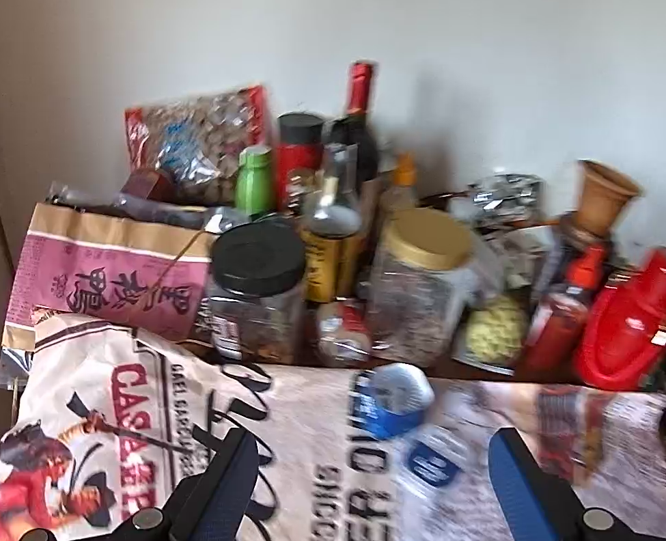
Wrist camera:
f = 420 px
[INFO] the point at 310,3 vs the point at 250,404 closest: The point at 250,404
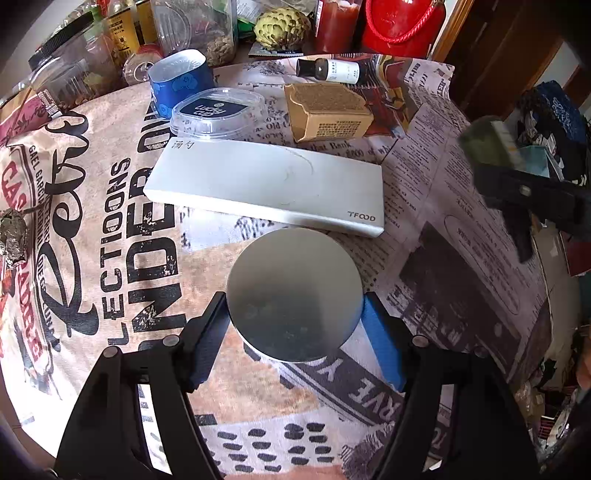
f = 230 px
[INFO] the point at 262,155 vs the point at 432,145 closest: The point at 262,155
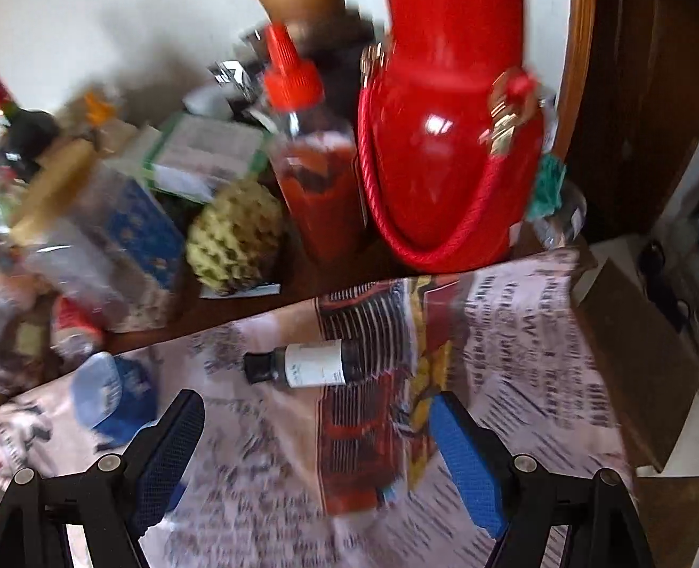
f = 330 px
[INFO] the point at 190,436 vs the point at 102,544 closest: The point at 102,544
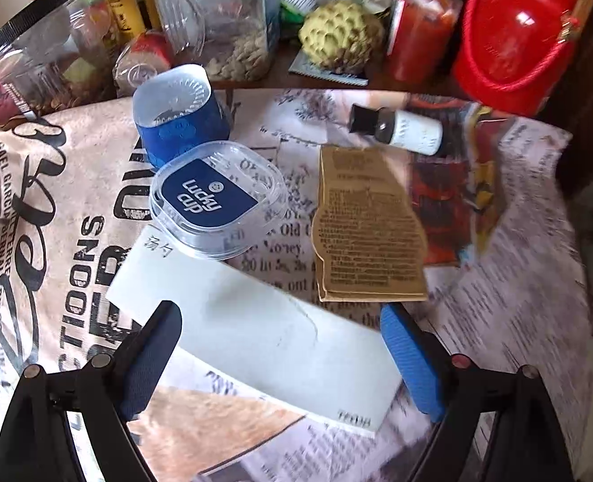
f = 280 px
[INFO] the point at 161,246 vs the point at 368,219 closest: The point at 368,219
